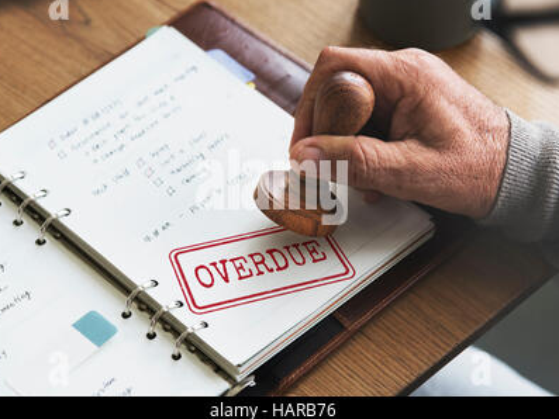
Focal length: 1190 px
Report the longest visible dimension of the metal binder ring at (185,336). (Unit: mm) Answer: about 21 millimeters
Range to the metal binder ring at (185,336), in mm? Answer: about 556 millimeters
